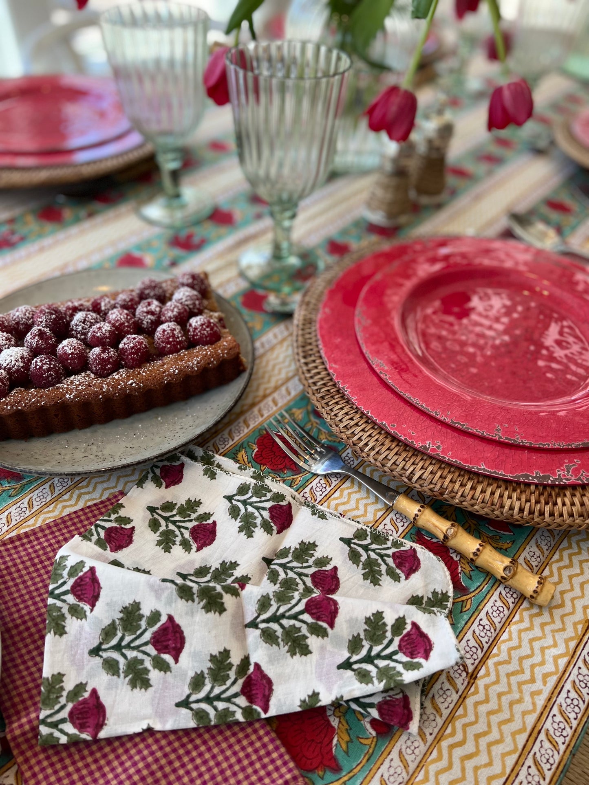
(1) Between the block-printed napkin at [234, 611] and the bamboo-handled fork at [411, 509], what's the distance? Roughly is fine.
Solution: approx. 0.12 m
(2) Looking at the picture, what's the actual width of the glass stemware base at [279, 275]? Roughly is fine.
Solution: approx. 0.06 m
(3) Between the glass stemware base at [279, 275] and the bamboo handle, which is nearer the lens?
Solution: the bamboo handle
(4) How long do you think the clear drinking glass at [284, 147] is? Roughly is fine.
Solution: approx. 0.19 m
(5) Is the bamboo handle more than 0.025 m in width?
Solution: no
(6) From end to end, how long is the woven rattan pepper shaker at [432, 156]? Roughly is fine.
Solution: approx. 0.09 m
